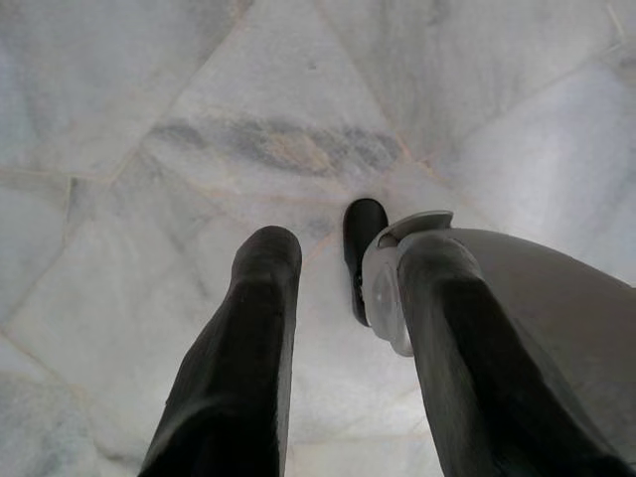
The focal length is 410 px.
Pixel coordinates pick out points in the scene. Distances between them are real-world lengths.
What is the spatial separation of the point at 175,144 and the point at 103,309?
28.6cm

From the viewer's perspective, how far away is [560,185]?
60.8 centimetres

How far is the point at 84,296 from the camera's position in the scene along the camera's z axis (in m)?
0.64

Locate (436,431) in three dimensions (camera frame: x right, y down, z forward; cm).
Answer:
(2.5, 4.0, 8.4)

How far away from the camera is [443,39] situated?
0.59 metres

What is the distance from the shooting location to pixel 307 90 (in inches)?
23.54

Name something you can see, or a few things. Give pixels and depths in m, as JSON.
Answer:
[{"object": "marble floor", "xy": [150, 100], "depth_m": 0.607}]

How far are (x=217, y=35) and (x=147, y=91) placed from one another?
0.14 m

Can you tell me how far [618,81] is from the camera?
59.5 centimetres

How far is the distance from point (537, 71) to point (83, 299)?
0.78 meters

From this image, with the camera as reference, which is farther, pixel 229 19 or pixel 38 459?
pixel 38 459

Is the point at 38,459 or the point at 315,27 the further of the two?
the point at 38,459

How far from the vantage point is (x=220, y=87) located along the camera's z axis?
1.973ft

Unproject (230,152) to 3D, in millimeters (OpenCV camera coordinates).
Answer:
(-134, -132, 609)

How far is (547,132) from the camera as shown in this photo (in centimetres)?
60.0

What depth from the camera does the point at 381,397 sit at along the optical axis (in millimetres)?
637

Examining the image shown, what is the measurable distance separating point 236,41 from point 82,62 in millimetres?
235
